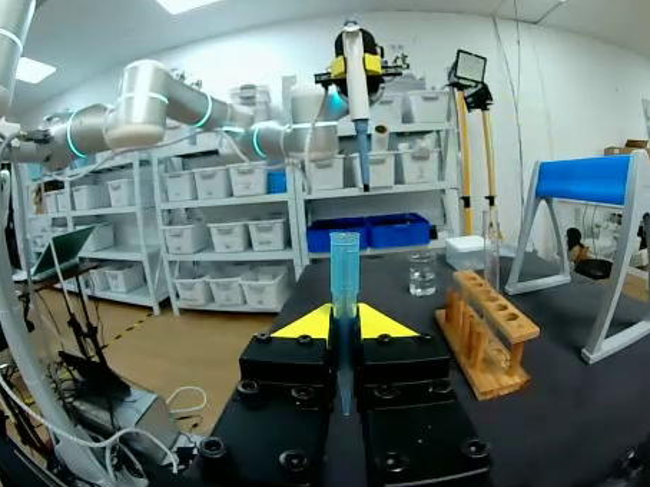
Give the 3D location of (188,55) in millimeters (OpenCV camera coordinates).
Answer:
(-1475, -1873, 2451)

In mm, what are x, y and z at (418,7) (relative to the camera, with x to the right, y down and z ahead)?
(856, -2177, 2087)

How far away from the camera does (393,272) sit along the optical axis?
810 mm

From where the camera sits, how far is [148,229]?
107.01 inches

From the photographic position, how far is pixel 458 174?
1918 mm

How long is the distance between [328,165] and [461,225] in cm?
104.3

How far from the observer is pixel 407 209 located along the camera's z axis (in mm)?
2540

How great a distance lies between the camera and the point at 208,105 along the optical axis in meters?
0.699

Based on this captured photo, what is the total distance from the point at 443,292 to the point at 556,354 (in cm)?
32.0

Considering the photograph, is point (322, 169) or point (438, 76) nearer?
point (322, 169)

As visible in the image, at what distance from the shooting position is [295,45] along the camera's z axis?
7.700 feet

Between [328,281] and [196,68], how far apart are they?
280.3 centimetres

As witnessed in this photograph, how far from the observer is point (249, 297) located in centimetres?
221.9

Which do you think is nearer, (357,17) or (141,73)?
(141,73)

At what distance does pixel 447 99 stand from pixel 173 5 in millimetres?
2353

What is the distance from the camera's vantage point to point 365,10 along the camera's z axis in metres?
2.177

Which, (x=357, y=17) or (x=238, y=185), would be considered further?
(x=357, y=17)

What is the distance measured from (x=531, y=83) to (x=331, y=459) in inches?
130.62

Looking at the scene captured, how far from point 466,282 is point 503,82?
9.111 feet

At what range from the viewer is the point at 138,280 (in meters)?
2.692

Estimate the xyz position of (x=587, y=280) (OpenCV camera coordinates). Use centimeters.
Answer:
(57.3, 10.9, 47.8)
